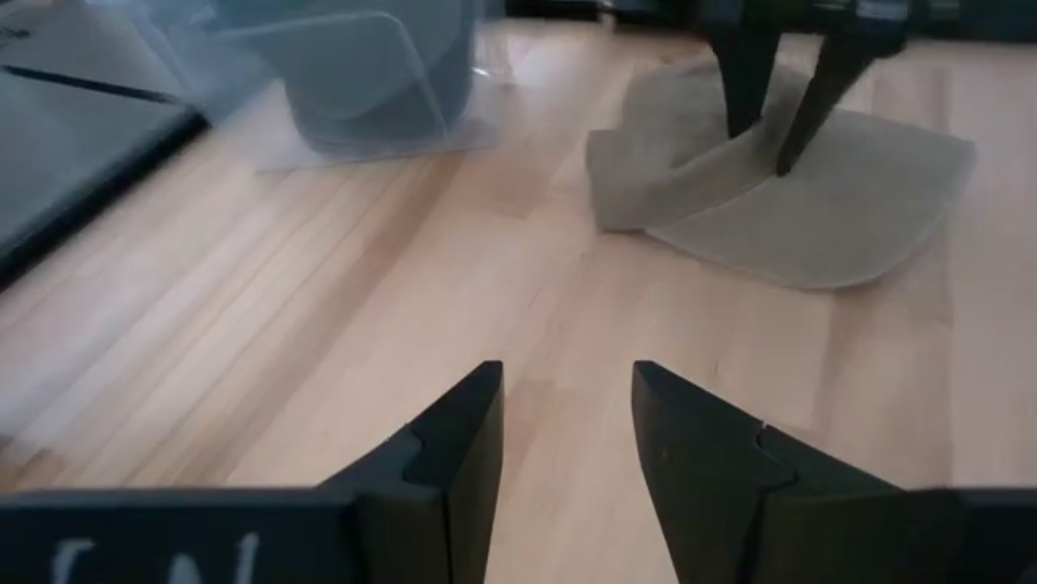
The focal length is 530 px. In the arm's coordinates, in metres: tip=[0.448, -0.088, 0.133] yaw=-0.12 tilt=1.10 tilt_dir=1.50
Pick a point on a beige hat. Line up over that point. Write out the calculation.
Beige hat: at (793, 187)
Where the gripper would land: (585, 575)
Gap right in the picture: about 0.138 m
Gap up in the picture: about 0.197 m
Picture right, in the arm's axes = (cos(yaw), sin(yaw)) = (cos(-0.12), sin(-0.12)) = (0.993, -0.120)
Picture up, in the arm's axes = (-sin(yaw), cos(yaw)) = (0.120, 0.993)
Move = gap right * picture right + gap up * picture up = 0.138 * (0.993, -0.120) + 0.197 * (0.120, 0.993) = (0.161, 0.179) m
Target = tip + move = (0.448, -0.088) + (0.161, 0.179) = (0.609, 0.091) m
Distance to move = sqrt(0.161^2 + 0.179^2) = 0.241 m
Already lined up (within 0.02 m)? 0.241 >= 0.02, so no
